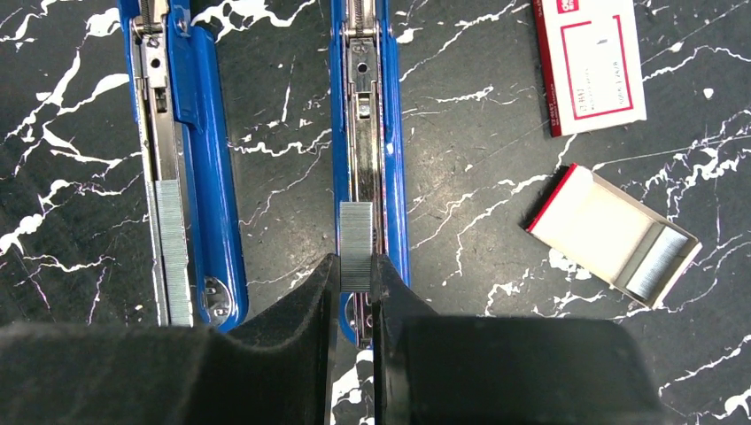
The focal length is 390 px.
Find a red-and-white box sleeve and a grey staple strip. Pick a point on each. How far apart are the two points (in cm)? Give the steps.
Red-and-white box sleeve: pixel (589, 62), depth: about 17.1 cm
Grey staple strip: pixel (173, 252), depth: about 16.8 cm
Gap across the image: about 20.4 cm
Depth gap = 17.1 - 16.8 = 0.3 cm
Total distance = sqrt(gap across the image^2 + depth gap^2) = sqrt(20.4^2 + 0.3^2) = 20.4 cm
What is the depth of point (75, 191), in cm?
19.6
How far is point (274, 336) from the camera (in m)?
0.071
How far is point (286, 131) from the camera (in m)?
0.190
